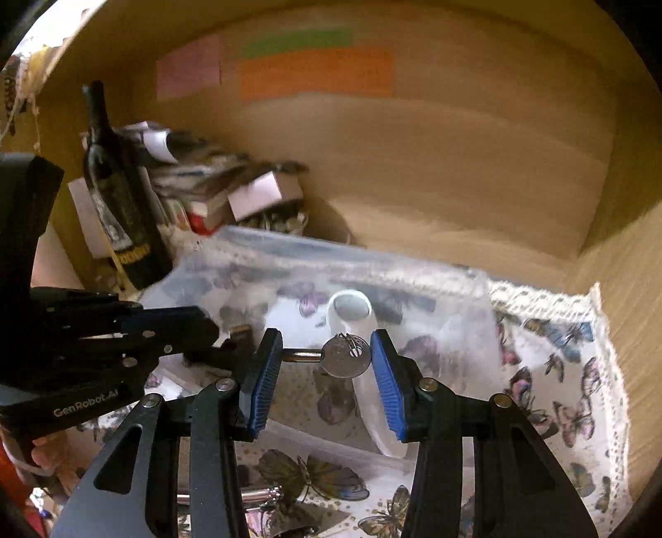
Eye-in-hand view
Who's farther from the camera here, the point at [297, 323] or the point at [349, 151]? the point at [349, 151]
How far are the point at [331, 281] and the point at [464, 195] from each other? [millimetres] 197 mm
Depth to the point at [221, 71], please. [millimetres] 251 mm
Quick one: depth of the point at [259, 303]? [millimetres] 265 mm
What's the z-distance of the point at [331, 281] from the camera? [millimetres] 287 mm
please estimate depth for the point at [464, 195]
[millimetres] 272 mm
